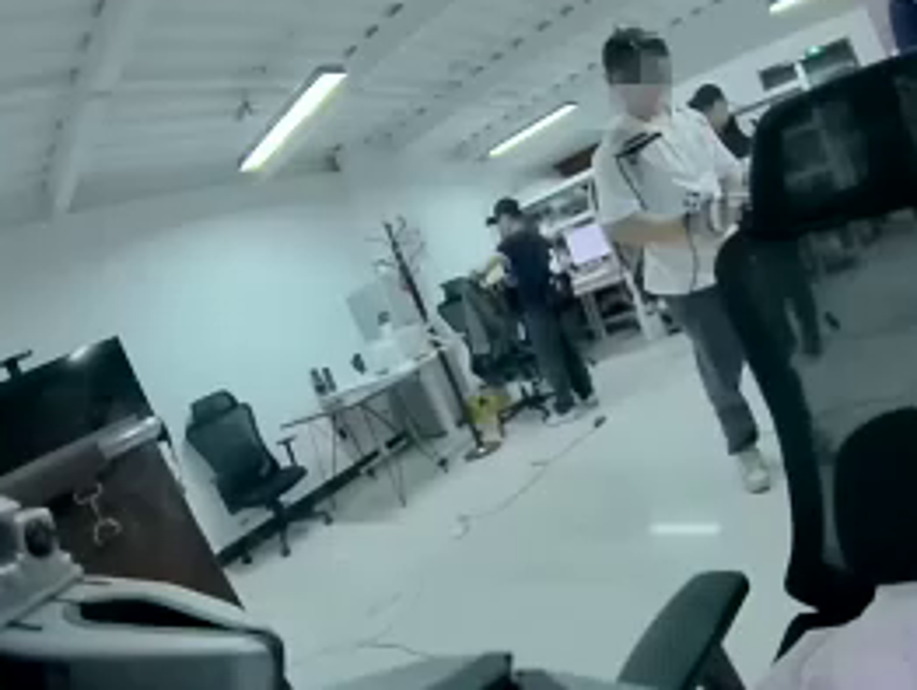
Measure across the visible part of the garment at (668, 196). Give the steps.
Physical size: about 57.1 cm
Edge pixels: (660, 118), (679, 292)
Size in the image = sqrt((679 - 660)^2 + (292 - 118)^2) = 175 px
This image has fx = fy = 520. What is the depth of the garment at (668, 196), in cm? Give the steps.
Depth = focal length * physical size / size in the image = 520 * 57.1 / 175 = 169.7 cm
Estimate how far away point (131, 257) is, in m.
3.302
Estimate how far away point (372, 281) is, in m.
4.511
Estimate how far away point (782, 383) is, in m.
0.656
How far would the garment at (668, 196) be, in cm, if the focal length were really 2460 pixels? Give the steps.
Depth = focal length * physical size / size in the image = 2460 * 57.1 / 175 = 802.7 cm
